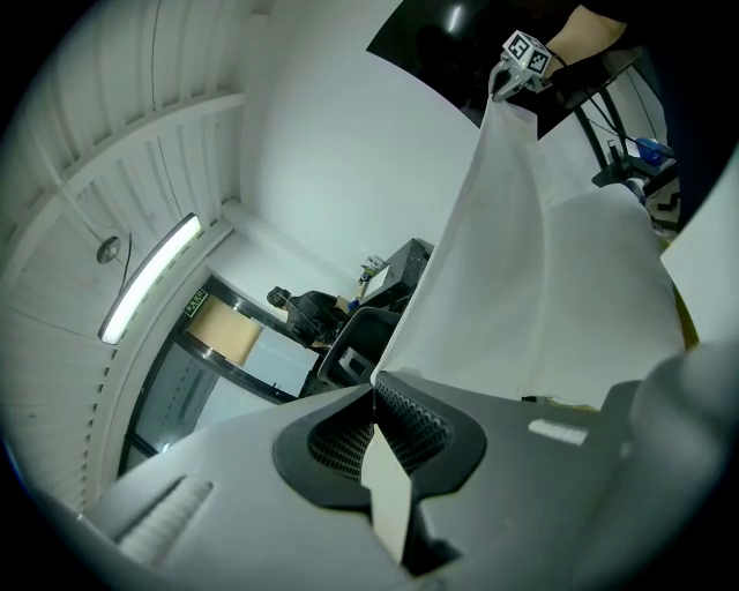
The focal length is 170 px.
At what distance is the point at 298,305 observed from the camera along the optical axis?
1345mm

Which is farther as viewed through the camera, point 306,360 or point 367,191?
point 306,360

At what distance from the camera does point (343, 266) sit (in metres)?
2.11

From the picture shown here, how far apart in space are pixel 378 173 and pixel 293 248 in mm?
1356

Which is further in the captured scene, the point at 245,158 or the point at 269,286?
the point at 269,286

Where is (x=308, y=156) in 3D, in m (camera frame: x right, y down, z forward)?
(-0.502, -1.086, 1.152)

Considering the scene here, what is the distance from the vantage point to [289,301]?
53.38 inches

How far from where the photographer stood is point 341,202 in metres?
1.43

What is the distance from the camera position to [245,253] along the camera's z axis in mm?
1944

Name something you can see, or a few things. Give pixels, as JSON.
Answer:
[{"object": "cloth", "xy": [519, 264]}]

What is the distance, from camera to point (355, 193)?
4.330ft

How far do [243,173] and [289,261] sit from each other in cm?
115.6

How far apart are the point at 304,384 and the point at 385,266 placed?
1880 mm

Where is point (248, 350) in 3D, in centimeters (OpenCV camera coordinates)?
(-154.7, 75.3, 187.5)

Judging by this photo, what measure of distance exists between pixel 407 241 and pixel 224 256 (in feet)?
7.18

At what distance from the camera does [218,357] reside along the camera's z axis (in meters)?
1.64

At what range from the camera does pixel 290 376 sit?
203.1 centimetres
